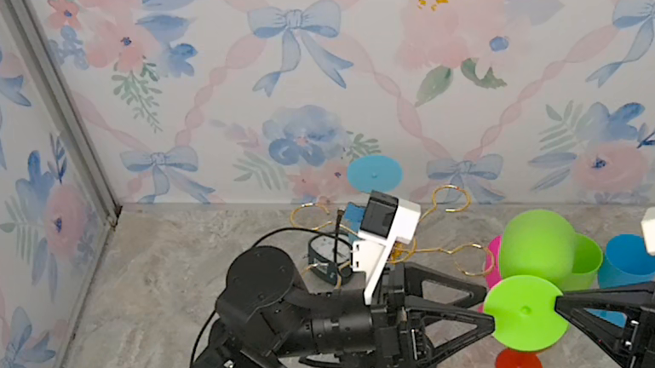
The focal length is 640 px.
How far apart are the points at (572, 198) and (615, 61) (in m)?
0.29
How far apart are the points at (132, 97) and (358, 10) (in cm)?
41.4
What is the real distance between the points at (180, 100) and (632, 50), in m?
0.75
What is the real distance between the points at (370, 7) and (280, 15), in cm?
14.0
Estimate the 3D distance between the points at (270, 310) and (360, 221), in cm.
11.2
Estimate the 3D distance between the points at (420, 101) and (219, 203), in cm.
45.4
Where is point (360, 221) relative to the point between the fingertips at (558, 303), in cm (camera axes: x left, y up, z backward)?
17.1, 7.1, 1.3
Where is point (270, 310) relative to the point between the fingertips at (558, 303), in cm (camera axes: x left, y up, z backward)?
23.9, -0.2, 6.4
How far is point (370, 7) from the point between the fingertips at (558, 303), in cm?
61.5
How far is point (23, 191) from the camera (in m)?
0.99
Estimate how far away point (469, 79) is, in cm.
105.8
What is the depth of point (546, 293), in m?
0.55
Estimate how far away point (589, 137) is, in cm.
115.1
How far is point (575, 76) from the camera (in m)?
1.05
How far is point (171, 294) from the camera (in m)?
1.10
